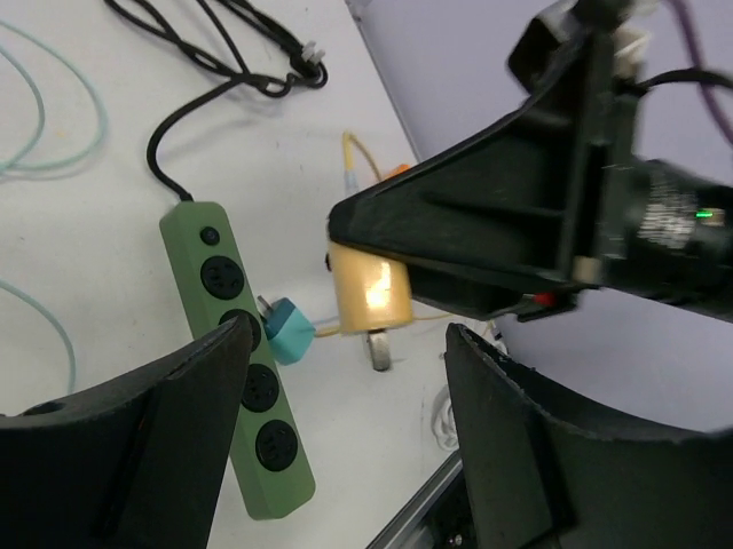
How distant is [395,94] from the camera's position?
79.0 centimetres

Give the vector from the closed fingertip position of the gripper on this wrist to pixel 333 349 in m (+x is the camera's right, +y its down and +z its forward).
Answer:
(-0.025, 0.054, 0.298)

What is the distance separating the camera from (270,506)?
314 mm

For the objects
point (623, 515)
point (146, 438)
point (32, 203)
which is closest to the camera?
point (623, 515)

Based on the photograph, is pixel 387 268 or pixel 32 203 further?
pixel 32 203

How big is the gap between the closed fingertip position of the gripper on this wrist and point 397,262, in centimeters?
3.3

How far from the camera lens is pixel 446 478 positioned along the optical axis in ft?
1.63

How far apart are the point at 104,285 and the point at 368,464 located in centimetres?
28.0

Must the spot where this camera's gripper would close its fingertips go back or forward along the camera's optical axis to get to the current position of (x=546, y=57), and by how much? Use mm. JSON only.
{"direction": "forward", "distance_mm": 78}

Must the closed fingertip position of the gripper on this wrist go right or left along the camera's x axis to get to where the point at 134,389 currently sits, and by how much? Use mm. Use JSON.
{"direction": "left", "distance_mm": 39}

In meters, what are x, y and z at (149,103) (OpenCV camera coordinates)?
(-0.190, -0.153, 0.391)

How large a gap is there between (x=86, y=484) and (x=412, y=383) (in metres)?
0.47

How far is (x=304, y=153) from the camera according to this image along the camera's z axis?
52.2 centimetres

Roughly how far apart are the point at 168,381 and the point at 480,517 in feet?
0.25

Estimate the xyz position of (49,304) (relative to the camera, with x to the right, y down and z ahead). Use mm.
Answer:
(-202, 18, 284)

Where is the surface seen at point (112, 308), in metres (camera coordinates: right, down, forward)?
(-0.176, 0.022, 0.311)

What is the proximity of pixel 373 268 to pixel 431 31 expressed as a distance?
722mm

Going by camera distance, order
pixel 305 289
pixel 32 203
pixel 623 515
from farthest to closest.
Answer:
pixel 305 289 → pixel 32 203 → pixel 623 515

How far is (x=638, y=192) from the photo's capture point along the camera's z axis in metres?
0.17

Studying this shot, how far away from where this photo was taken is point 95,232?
32.0 cm

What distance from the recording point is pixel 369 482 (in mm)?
422

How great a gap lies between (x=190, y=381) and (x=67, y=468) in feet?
0.13

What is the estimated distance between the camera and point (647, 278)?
0.599ft

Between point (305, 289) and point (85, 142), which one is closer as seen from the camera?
point (85, 142)

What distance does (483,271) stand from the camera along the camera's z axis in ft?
0.51

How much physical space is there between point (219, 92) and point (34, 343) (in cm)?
23.3

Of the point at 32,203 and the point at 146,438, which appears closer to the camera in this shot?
the point at 146,438
